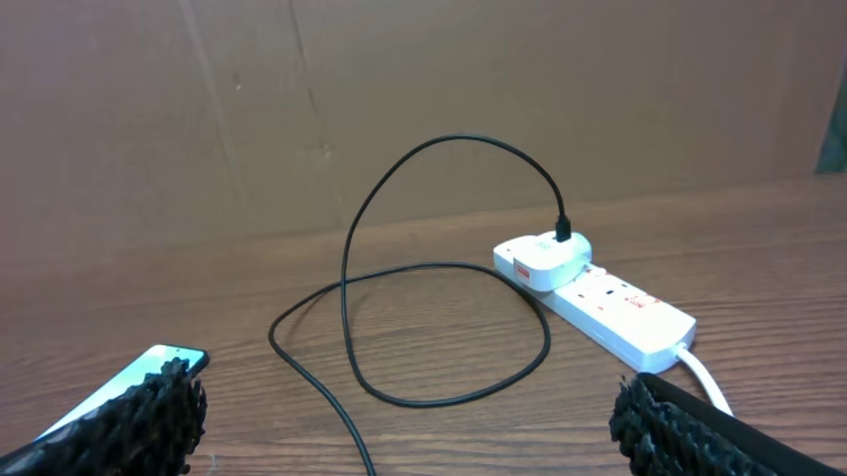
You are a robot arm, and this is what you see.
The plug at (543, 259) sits 0.31 metres from the gripper's fingertips.
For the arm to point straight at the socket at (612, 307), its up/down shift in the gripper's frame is 0.13 metres down.
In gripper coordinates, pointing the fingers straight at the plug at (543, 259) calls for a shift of 0.11 metres right and 0.11 metres down.
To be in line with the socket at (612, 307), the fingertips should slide 0.16 metres right.
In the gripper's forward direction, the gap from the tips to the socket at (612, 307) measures 0.23 metres.
